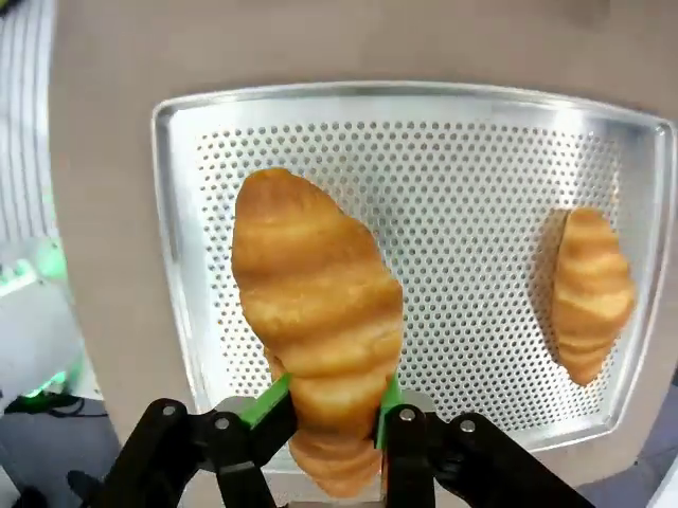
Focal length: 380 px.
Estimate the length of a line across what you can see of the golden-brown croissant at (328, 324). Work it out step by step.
True size: about 4.6 cm
Endpoints: (264, 347), (402, 299)
Size in pixels = sqrt((402 - 264)^2 + (347 - 299)^2) = 146 px
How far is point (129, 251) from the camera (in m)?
0.26
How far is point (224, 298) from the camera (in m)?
0.27
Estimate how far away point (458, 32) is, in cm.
21.6
